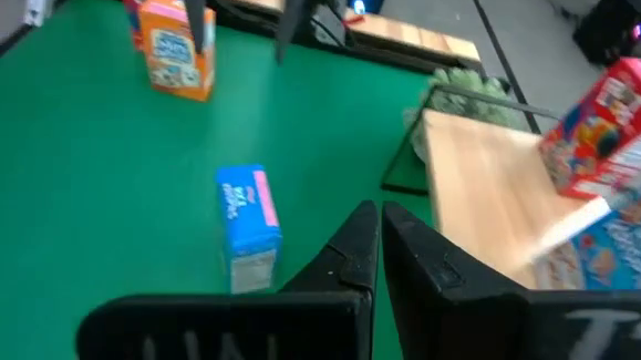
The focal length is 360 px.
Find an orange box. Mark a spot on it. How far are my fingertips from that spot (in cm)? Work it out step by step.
Where the fingertips would meet: pixel (389, 221), depth ≈ 10.9 cm
Orange box: pixel (181, 68), depth ≈ 46.9 cm
Forward = object depth − fingertip depth = 46.9 − 10.9 = 36.0 cm
Right of the fingertips ≈ -23.6 cm
Down from the fingertips ≈ -13.9 cm
Straight-line distance = √(forward² + right² + down²) = √(36.0² + (-23.6)² + (-13.9)²) = 45.2 cm
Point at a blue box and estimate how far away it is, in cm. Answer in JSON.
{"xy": [638, 250], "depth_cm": 21.5}
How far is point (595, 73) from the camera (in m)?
2.942
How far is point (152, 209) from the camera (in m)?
0.391
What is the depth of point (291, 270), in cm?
38.9
